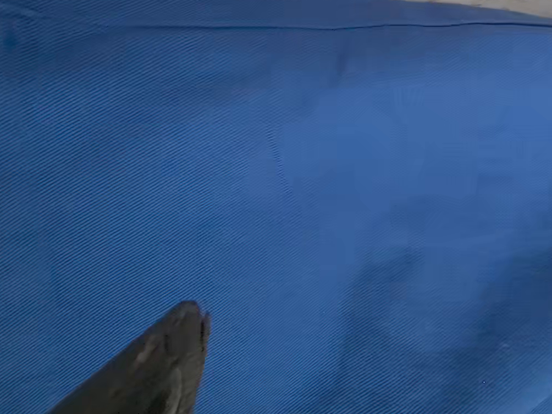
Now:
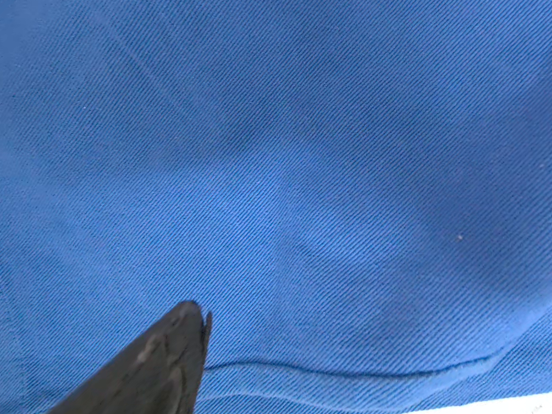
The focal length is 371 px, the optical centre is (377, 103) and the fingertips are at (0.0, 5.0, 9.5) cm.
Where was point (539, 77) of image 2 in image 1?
out of view
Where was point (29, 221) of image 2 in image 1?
[104, 275]
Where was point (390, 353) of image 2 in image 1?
out of view
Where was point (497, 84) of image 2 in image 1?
[534, 240]
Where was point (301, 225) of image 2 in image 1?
[376, 313]
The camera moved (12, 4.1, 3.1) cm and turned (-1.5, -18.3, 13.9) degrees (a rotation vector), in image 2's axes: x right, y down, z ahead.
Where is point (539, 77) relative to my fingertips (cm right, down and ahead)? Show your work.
Match in image 1: out of view, so can't triangulate
Estimated depth ≈ 13.9 cm
Right of the camera = (x − centre x) × depth ÷ focal length = (539 − 377) × 13.9 ÷ 371 = 6.1 cm
Down from the camera = (y − centre y) × depth ÷ focal length = (77 − 103) × 13.9 ÷ 371 = -1.0 cm
Offset = (right, down, depth) − fingertips = (6.1, -1.0, 13.9) − (0.0, 5.0, 9.5) = (6.1, -6.0, 4.4) cm
Would closing now pinch that exact spot? no
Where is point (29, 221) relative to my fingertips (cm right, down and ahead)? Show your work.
Match in image 1: (104, 275)
Lens distortion: small
With the camera's turn undone = (104, 275) rotated by (1.5, 18.3, -13.9) degrees = (295, 279)
Disparity in x = 295 − 29 = 266 px
Pixels from centre = 295 − 377 = -82 px
Depth = (focal length × move right − pixels from centre × move ahead) ÷ disparity = (371 × 12 − (-82) × 3.1) ÷ 266 = (4452 − (-254.2)) ÷ 266 = 4706.2 ÷ 266 = 17.7 cm
Right of the camera ≈ -16.7 cm
Down from the camera ≈ 5.3 cm
Offset = (right, down, depth) − fingertips = (-16.7, 5.3, 17.7) − (0.0, 5.0, 9.5) = (-16.7, 0.3, 8.2) cm
Would closing now pinch that exact spot? no
